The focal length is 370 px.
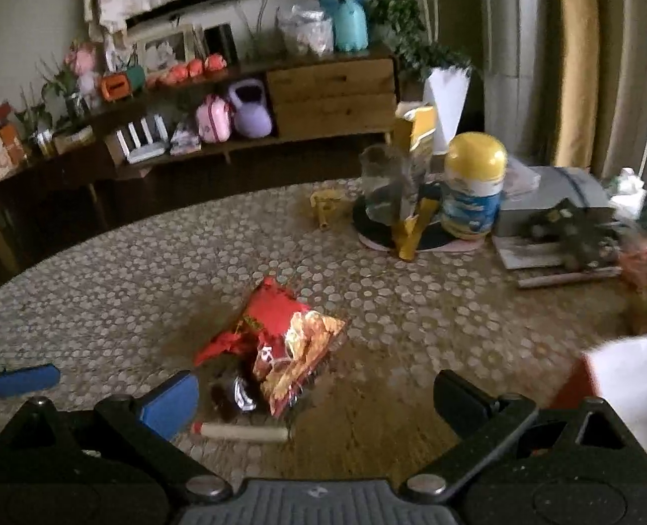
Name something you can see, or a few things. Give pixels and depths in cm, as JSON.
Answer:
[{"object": "dark wrapped snack", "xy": [234, 392], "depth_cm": 26.1}, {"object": "crumpled red snack bag", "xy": [285, 341], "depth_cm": 26.6}, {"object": "yellow-lidded canister", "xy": [474, 185], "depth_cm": 33.7}]

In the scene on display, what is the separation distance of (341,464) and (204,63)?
5.535 feet

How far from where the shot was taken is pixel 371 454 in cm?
23.7

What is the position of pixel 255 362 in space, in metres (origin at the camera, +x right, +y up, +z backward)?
(-0.050, -0.073, -0.264)

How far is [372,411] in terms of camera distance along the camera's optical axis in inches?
10.37

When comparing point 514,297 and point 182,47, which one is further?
point 182,47

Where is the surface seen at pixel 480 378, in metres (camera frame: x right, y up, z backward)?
(0.124, -0.090, -0.269)

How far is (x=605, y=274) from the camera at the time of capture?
0.314m

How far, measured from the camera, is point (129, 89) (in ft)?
4.762

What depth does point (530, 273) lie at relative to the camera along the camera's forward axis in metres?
0.343

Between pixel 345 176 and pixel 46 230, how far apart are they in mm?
1675

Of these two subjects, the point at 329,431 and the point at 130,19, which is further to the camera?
the point at 130,19

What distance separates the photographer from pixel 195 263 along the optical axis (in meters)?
0.430

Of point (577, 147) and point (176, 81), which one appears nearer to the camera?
point (577, 147)

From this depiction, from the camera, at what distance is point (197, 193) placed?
5.188 ft

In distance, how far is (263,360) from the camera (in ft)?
0.861

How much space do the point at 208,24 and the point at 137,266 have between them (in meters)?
1.547

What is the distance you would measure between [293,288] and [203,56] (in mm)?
1611
